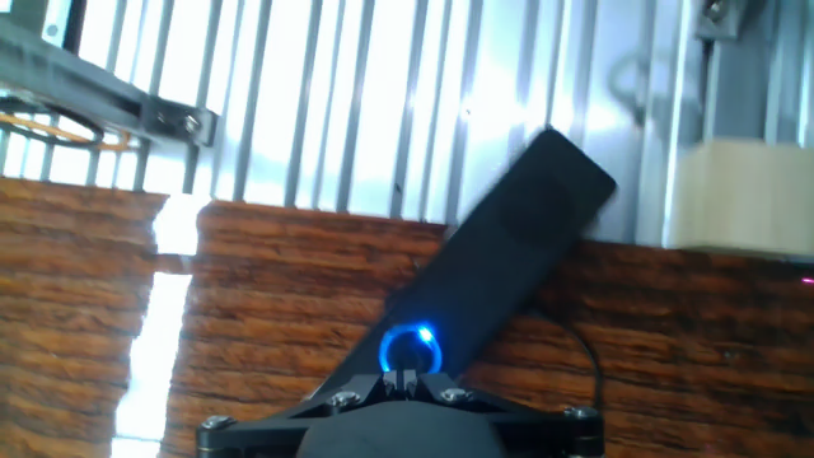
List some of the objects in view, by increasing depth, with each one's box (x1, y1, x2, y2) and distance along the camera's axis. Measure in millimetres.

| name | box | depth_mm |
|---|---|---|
| beige box | [666, 140, 814, 257] | 326 |
| black rectangular speaker | [318, 130, 616, 392] | 338 |

